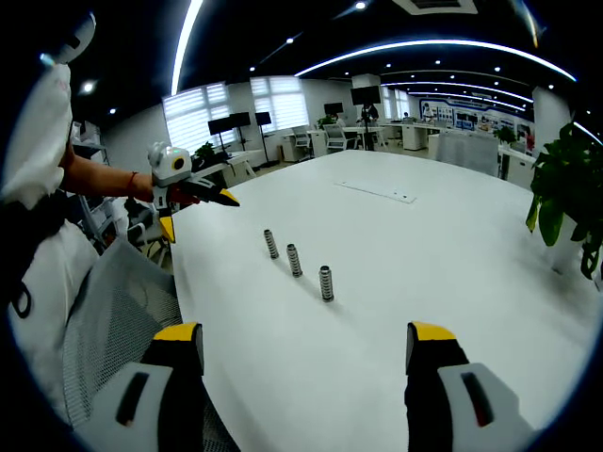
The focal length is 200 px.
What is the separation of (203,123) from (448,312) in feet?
16.412

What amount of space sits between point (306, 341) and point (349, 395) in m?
0.088

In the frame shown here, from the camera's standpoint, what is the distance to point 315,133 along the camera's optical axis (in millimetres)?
3774

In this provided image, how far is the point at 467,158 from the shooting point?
855 mm

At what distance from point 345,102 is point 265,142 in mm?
3338

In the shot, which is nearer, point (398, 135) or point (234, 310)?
point (234, 310)

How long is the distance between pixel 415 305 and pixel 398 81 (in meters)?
7.840

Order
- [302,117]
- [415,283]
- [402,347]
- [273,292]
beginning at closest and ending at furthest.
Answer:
[402,347] < [415,283] < [273,292] < [302,117]

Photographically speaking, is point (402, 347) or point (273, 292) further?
point (273, 292)

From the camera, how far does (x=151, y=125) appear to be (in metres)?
2.879

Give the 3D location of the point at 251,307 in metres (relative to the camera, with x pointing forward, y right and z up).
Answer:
(0.281, -0.083, -0.114)

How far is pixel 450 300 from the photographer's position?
0.216m

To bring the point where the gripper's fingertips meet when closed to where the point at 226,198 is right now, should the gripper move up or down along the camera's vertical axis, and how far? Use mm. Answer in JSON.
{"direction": "up", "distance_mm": 134}

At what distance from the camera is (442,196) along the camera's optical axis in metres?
0.492

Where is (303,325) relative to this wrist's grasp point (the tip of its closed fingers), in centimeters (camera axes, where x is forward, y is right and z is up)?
(11.6, -0.6, -6.0)

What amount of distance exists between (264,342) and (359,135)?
13.687 ft

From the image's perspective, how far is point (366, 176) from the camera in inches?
28.48

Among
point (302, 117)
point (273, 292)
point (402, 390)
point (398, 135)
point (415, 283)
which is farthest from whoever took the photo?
point (398, 135)

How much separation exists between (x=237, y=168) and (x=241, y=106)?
2.506m

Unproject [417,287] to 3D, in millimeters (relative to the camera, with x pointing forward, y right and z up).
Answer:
(254, 168, -82)

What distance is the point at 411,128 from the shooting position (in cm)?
438.4

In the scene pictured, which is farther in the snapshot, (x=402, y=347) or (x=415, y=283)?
(x=415, y=283)

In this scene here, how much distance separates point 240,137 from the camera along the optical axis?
13.809 feet

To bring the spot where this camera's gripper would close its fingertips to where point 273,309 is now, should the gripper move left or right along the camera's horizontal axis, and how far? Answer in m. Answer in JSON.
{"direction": "left", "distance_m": 0.050}

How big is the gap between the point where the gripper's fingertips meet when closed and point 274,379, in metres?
0.124

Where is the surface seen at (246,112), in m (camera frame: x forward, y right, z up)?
(3.943, -1.401, 2.869)

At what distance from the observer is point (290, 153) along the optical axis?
15.485 ft
